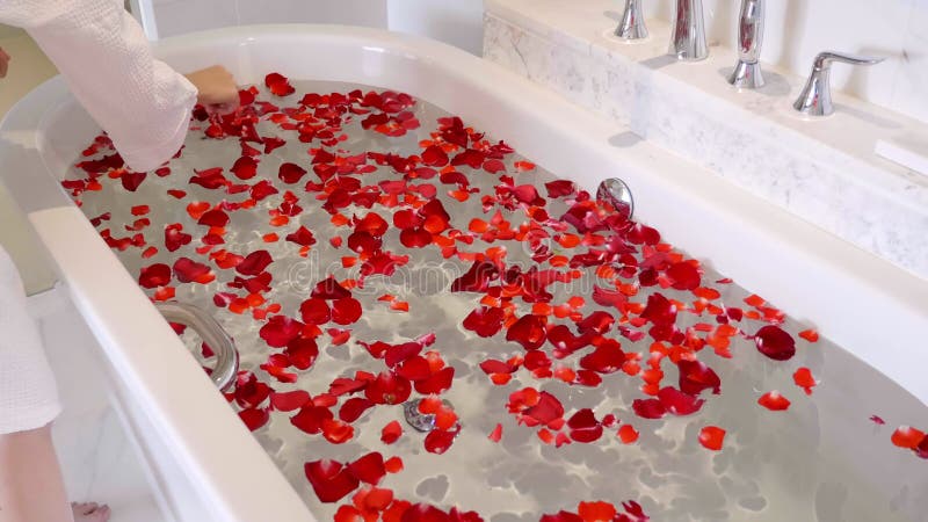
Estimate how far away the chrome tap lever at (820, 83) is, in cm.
148.0
